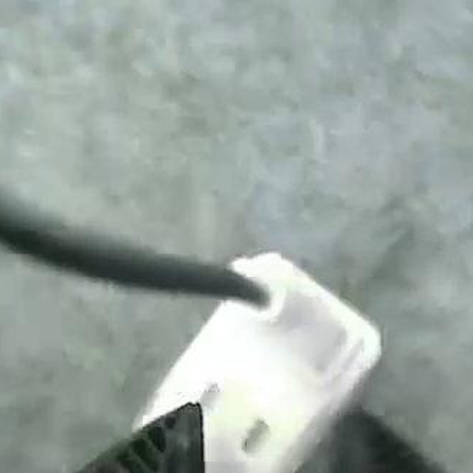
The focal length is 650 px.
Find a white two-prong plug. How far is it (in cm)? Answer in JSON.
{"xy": [273, 372], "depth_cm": 13.7}
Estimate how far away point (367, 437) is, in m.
0.118
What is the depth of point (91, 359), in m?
0.153
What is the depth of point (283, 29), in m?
0.151
